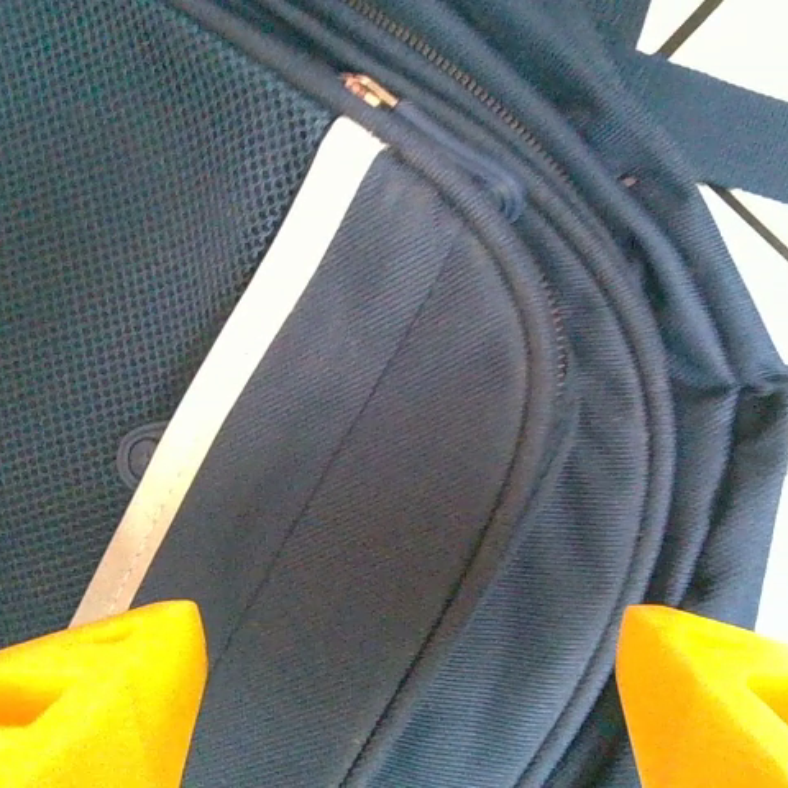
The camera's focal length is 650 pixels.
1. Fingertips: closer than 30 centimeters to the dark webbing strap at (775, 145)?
yes
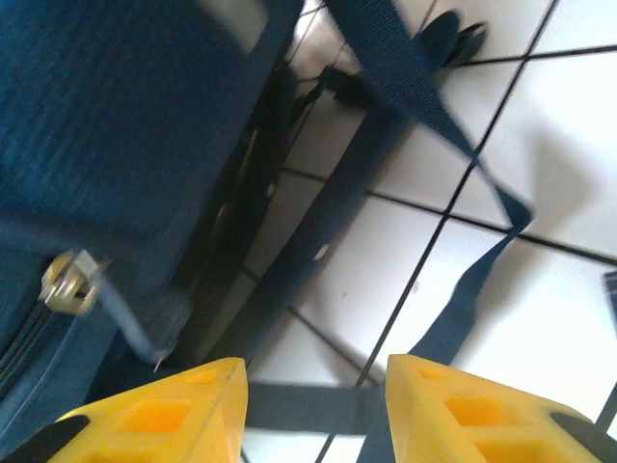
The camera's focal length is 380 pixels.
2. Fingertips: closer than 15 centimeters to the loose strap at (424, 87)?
yes
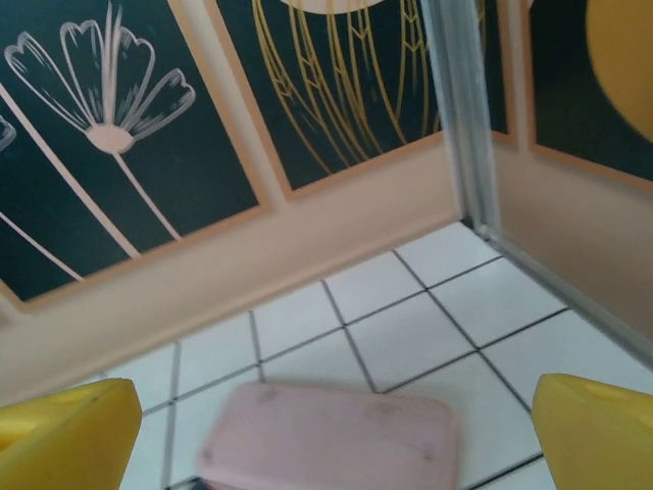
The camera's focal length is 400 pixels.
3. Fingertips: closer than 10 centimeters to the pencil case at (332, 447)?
no
